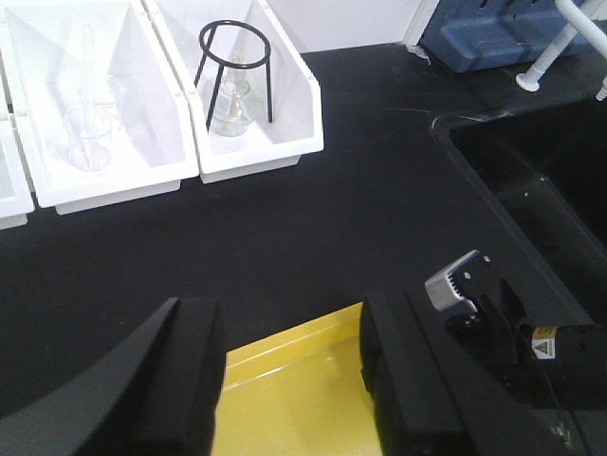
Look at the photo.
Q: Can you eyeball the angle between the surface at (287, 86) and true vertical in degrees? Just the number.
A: 7
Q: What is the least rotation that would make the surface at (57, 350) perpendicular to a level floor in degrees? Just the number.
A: 90
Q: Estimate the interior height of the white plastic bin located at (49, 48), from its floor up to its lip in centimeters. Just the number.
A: 11
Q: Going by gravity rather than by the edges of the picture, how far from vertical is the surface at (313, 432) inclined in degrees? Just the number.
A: 89
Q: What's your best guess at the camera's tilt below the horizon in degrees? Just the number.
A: 54
